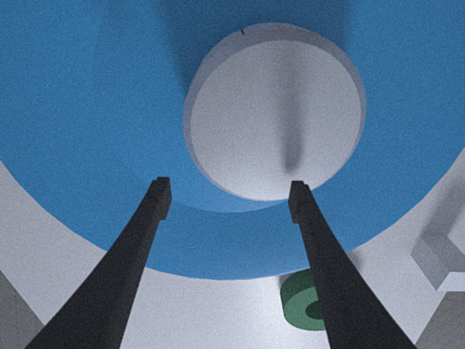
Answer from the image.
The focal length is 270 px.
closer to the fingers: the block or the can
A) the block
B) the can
B)
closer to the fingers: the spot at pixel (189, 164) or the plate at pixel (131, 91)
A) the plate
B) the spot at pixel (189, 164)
B)
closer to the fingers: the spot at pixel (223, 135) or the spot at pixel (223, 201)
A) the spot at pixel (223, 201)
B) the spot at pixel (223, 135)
B)
